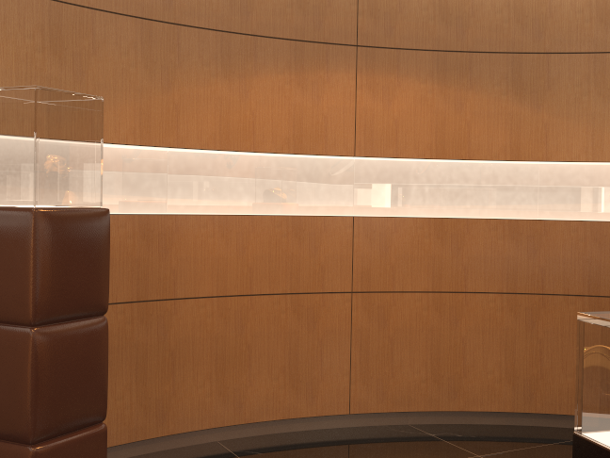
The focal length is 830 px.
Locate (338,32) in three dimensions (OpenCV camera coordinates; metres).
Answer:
(0.22, -1.31, 5.56)

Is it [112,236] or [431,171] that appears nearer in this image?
[112,236]

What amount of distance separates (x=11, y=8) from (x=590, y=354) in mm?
3375

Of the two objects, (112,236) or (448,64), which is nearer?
(112,236)

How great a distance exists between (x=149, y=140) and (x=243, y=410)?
1.82 m

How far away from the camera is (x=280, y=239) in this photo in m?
5.49

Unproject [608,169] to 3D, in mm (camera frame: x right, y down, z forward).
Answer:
(2071, -408, 5583)

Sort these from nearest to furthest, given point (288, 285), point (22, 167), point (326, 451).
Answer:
point (22, 167)
point (326, 451)
point (288, 285)

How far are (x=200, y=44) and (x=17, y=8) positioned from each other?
1154 millimetres

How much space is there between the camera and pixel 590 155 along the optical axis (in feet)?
18.4

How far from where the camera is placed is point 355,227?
5646 millimetres

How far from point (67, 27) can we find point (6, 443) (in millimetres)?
2247

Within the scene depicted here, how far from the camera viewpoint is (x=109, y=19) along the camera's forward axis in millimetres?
4802

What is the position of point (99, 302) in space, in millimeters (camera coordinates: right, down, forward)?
(-917, 330, 3799)

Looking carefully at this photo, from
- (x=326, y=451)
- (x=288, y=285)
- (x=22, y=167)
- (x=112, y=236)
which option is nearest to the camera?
(x=22, y=167)

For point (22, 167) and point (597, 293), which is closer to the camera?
point (22, 167)

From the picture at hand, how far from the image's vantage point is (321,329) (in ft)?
18.4

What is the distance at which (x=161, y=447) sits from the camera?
17.1 feet

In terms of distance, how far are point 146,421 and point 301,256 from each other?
1418 millimetres

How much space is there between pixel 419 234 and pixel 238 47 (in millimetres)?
1742

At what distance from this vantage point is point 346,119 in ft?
18.4

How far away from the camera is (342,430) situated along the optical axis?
567 centimetres

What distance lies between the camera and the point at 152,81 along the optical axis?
5.00 m
